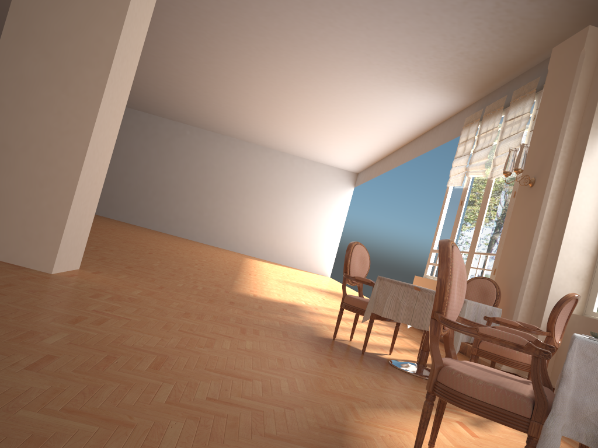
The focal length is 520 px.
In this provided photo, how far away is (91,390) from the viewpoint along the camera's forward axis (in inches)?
76.6

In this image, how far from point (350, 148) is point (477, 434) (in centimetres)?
1305

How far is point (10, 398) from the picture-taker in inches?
66.7

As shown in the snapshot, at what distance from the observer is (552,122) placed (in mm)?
5018

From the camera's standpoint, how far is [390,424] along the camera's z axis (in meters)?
2.56

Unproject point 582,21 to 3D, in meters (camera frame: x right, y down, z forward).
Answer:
(3.17, -2.33, 5.79)

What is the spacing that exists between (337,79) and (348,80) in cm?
23

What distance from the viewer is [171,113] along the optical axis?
1743 centimetres

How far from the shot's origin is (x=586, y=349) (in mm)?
1607

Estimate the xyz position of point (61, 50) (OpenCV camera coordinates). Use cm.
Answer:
(-192, -146, 420)

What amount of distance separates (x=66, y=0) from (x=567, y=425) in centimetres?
450

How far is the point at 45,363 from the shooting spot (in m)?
2.10

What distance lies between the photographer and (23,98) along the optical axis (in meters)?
4.17

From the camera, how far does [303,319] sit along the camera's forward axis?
5.52 m

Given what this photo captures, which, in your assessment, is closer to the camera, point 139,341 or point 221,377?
point 221,377

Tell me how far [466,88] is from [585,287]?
4.87 metres

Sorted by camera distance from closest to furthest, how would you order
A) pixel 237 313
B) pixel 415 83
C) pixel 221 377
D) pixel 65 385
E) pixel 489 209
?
pixel 65 385
pixel 221 377
pixel 237 313
pixel 489 209
pixel 415 83

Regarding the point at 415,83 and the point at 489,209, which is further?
the point at 415,83

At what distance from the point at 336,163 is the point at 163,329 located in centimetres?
1550

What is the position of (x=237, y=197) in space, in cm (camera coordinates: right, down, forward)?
(-224, -120, 1886)

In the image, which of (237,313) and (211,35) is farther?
(211,35)

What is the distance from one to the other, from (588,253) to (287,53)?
6.30 metres

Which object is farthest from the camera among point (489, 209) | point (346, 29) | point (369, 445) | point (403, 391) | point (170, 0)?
point (170, 0)
